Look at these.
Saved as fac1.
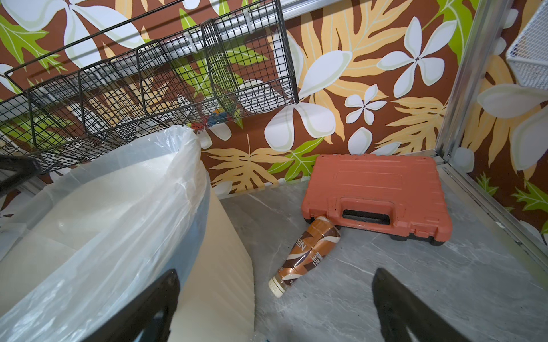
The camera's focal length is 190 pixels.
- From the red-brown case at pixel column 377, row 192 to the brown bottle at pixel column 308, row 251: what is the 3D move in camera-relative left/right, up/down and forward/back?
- Left 15.1 centimeters, then down 9.8 centimeters, then back 4.4 centimeters
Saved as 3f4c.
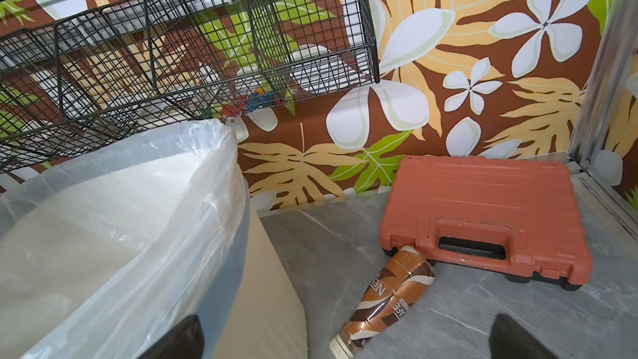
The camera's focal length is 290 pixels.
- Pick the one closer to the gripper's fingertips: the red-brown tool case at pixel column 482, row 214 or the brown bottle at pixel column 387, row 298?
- The brown bottle
